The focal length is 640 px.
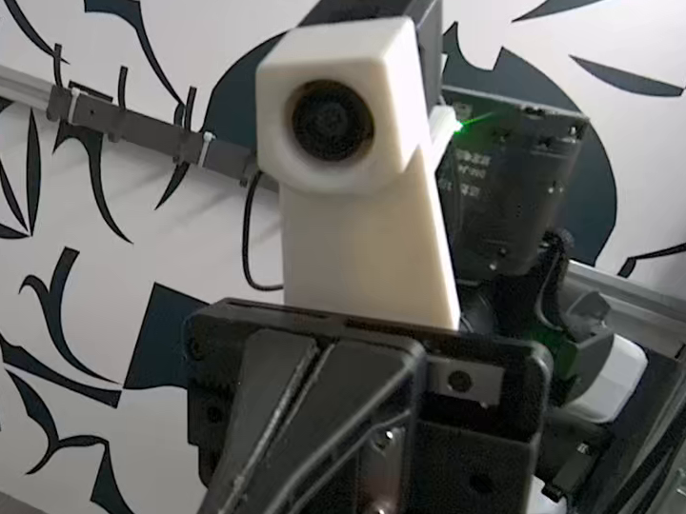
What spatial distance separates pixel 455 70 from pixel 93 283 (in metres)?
0.440

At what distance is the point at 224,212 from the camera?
28.70 inches

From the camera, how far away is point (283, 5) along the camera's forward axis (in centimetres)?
71.4

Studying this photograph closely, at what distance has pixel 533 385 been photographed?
0.594 ft

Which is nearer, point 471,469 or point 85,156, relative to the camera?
point 471,469

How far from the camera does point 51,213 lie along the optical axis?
0.723m

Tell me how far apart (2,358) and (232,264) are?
0.323 m

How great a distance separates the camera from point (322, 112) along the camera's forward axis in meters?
0.158

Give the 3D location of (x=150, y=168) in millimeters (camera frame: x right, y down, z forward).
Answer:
(-220, -96, 721)

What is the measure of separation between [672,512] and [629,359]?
351mm

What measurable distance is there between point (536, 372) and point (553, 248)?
0.375ft

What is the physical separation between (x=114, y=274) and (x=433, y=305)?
61.3 cm

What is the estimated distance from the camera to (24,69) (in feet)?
2.314

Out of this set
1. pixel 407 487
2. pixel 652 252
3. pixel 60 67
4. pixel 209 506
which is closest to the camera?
pixel 209 506

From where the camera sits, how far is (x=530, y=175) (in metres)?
0.248

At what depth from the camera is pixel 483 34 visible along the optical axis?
0.728 meters

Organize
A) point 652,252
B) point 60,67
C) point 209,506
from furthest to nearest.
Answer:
point 652,252 > point 60,67 > point 209,506

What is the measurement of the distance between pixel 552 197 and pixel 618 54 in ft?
1.744

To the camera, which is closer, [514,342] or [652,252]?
[514,342]

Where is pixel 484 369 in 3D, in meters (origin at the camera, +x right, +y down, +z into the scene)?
(0.035, 0.029, 0.184)

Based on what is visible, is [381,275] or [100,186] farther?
[100,186]

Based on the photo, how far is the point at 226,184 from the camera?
0.726 m

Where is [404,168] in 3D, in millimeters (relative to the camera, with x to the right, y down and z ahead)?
(11, -18, 157)
